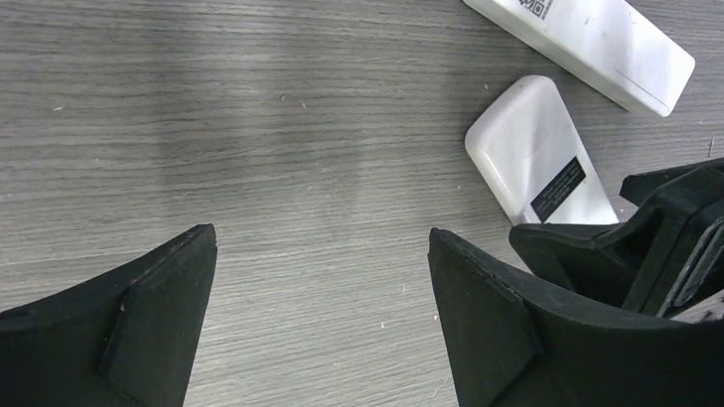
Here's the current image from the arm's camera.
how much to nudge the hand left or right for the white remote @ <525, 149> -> Roughly 10.2 centimetres right for the white remote @ <525, 149>.
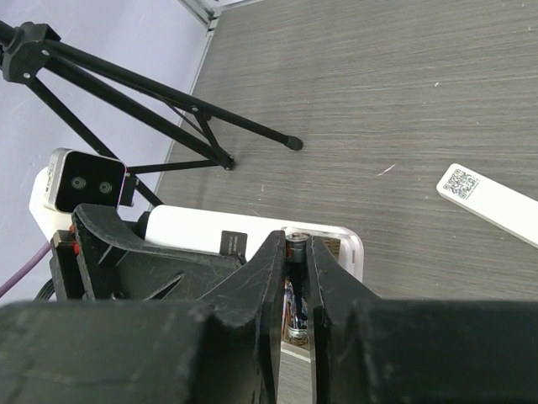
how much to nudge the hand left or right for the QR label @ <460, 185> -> Roughly 16.4 centimetres right for the QR label @ <460, 185>.
